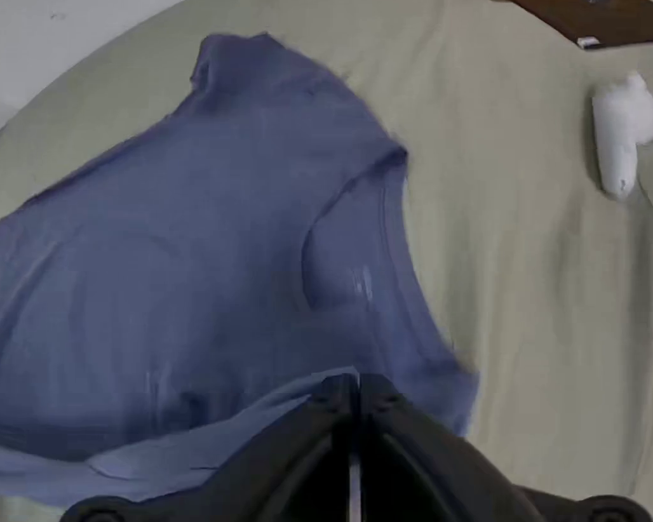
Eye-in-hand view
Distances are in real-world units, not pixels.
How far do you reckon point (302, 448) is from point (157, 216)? The distance is about 31.1 cm.
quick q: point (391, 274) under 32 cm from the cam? Yes
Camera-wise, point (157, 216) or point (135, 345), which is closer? Closer: point (135, 345)
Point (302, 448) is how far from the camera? Around 7.3 cm.
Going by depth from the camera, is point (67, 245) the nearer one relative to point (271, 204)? No
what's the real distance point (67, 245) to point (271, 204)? Looks like 27.5 cm.
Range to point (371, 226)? Roughly 25.6 cm.
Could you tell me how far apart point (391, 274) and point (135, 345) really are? I get 21.0 cm.
